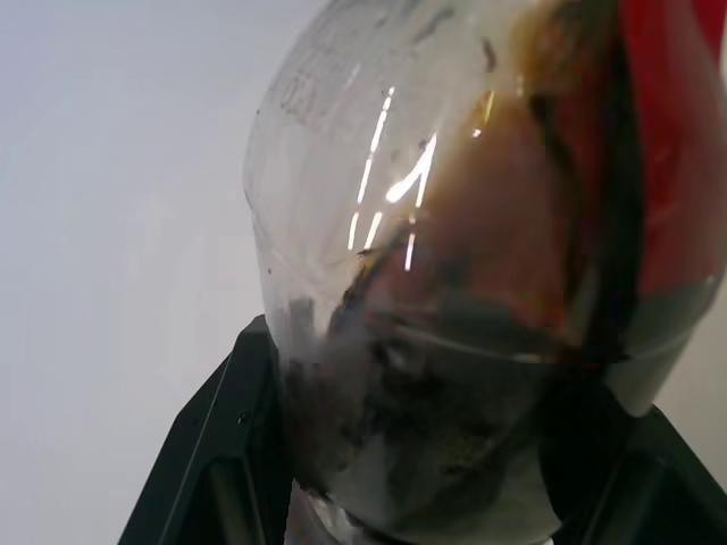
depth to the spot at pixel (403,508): 0.070 m.
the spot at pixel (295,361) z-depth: 0.065 m.
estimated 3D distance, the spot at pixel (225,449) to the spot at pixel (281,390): 0.013 m.
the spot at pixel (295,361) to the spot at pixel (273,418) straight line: 0.012 m.
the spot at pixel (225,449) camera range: 0.062 m.
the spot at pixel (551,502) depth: 0.072 m.
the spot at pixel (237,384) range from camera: 0.070 m.
